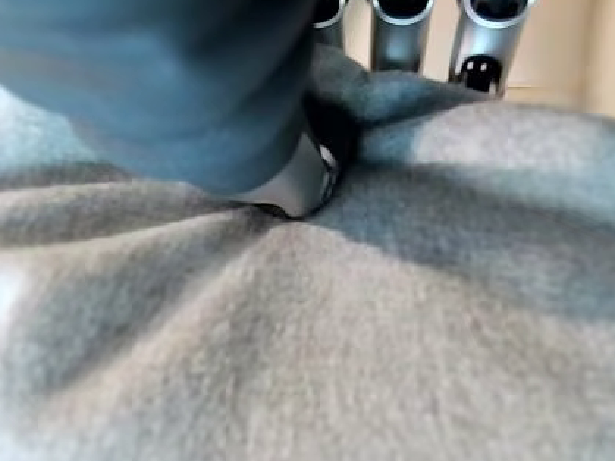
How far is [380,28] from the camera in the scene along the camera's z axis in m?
0.123

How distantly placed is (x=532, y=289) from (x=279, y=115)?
0.055 meters

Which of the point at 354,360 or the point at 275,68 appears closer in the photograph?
the point at 275,68

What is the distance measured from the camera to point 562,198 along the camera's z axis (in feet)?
0.291

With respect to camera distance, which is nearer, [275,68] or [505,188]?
[275,68]

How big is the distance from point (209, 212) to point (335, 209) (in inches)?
0.99

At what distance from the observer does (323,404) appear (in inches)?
3.16

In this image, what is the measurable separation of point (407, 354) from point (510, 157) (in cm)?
4.2

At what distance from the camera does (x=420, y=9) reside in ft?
0.375

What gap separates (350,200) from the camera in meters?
0.092

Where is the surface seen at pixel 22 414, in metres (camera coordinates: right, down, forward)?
(-0.047, 0.030, 0.077)

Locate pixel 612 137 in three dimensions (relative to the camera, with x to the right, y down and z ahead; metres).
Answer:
(0.057, -0.018, 0.087)

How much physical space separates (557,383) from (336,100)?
6.9 centimetres

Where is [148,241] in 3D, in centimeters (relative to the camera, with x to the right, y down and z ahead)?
(-2.9, 0.2, 8.6)

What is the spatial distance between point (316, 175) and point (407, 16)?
5.9 cm

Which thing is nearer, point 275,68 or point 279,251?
point 275,68

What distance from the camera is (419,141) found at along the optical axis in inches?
3.68

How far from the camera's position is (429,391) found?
3.15 inches

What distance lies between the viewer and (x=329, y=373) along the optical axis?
0.082 meters

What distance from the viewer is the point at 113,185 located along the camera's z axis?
0.090 m

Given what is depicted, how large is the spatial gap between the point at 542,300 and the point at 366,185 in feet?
0.123
